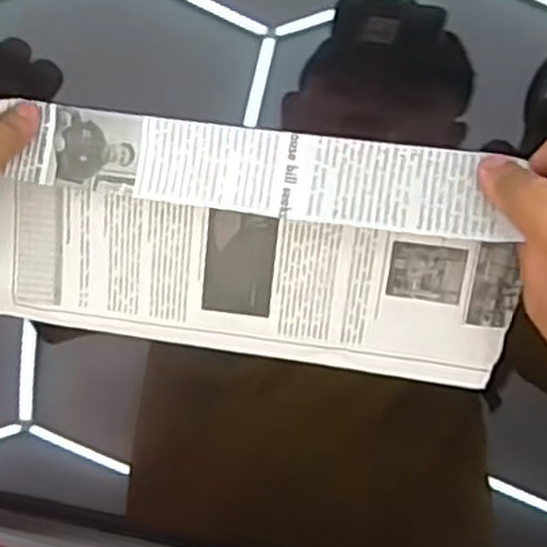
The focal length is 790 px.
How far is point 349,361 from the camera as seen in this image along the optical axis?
0.422 metres

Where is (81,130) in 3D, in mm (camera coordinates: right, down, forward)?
(-94, -71, 385)

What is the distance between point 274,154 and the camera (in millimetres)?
376

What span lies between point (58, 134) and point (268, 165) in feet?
0.344

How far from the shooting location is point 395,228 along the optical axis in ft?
1.213

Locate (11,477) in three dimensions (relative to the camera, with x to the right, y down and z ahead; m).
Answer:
(-0.471, 0.367, 1.401)

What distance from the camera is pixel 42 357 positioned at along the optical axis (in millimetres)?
1422

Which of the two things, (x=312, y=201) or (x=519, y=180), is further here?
(x=312, y=201)

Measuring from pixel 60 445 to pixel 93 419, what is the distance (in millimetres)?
79

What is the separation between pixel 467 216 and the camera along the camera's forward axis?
366 millimetres

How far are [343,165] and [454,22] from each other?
52.4 centimetres

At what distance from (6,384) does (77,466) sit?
20.1cm

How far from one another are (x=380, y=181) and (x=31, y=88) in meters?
0.185

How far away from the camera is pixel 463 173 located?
14.65 inches

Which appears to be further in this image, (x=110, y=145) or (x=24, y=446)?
(x=24, y=446)

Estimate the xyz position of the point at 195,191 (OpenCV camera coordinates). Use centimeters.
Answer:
(-3.8, -4.0, 38.1)

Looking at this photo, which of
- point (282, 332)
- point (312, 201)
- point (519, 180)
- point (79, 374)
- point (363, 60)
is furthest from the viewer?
point (79, 374)

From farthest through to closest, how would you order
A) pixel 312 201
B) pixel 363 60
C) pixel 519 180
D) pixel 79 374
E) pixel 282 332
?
pixel 79 374 > pixel 363 60 > pixel 282 332 > pixel 312 201 > pixel 519 180

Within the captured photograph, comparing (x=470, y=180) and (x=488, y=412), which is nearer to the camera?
(x=470, y=180)

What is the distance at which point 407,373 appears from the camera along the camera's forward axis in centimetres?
41.8

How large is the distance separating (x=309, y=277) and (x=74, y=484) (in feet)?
3.786

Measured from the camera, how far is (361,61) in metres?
0.727

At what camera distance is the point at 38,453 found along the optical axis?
4.660 ft
